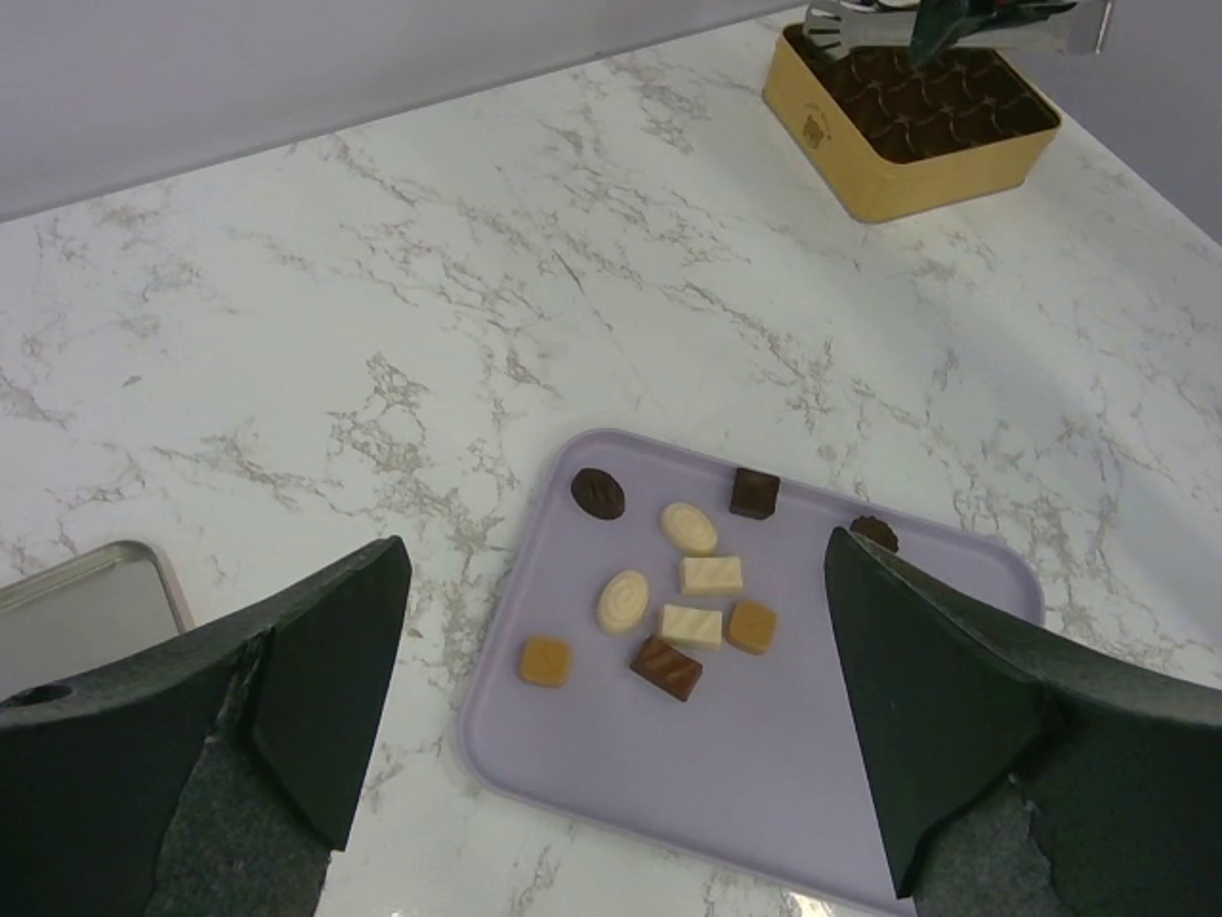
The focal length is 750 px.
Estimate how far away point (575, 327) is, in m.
0.52
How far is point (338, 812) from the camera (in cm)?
11.3
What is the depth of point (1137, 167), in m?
0.70
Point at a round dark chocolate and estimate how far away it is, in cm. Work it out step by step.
Location: (596, 491)
Opposite edges: (578, 473), (620, 515)
Apparent size = sqrt((620 - 578)^2 + (515 - 473)^2) = 59 px
Actual size: about 3.6 cm
Distance = focal length * actual size / apparent size = 750 * 3.6 / 59 = 45.8 cm
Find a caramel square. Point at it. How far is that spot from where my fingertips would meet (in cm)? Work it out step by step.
Where the fingertips would meet: pixel (614, 554), depth: about 14.9 cm
Caramel square: pixel (545, 654), depth: about 40.2 cm
Forward = object depth - fingertip depth = 40.2 - 14.9 = 25.3 cm
Right of the fingertips: about -4.0 cm
Down from the fingertips: about 8.6 cm
Distance = sqrt(forward^2 + right^2 + down^2) = sqrt(25.3^2 + (-4.0)^2 + 8.6^2) = 27.0 cm
